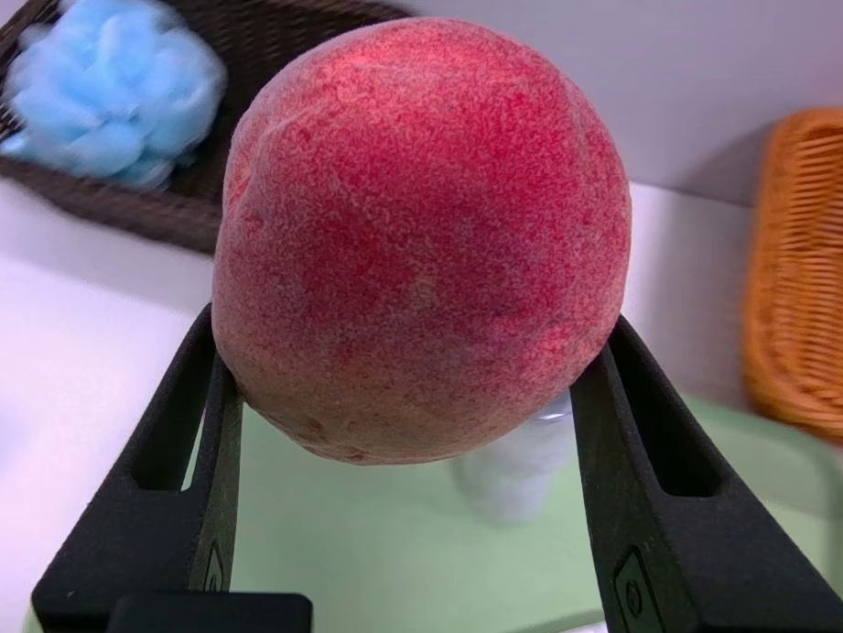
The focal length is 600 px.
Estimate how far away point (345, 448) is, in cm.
10.0
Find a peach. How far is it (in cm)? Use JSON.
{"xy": [423, 250], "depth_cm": 7.8}
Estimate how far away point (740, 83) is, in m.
0.338
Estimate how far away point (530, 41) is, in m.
0.368
